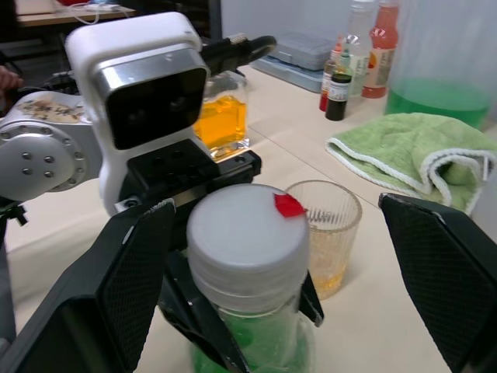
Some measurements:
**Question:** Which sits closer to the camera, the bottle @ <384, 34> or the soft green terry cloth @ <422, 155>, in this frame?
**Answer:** soft green terry cloth

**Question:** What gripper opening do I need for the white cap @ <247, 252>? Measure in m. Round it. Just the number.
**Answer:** 0.04

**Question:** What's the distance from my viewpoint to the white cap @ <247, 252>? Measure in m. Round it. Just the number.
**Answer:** 0.09

